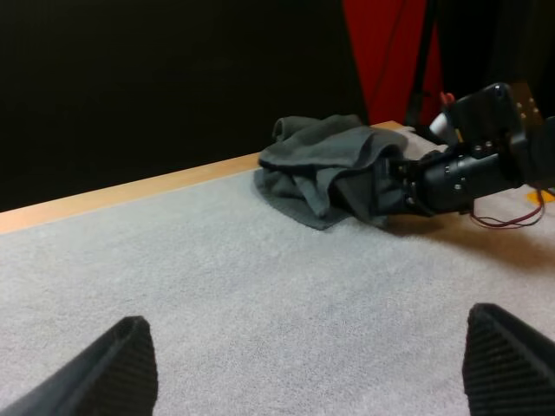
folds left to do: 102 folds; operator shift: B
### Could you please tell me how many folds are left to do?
There are 102 folds left to do.

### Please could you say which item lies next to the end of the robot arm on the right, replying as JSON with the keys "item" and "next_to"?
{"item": "crumpled cloth", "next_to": "robot arm"}

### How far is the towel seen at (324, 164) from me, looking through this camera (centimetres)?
68.8 centimetres

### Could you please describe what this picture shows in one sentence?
A black robot arm reaches in from the right to a crumpled dark grey cloth on a light grey table, with dark gripper fingers at the bottom corners of the view.

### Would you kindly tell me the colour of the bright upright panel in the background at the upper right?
Red

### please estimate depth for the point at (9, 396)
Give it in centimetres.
45.2 centimetres

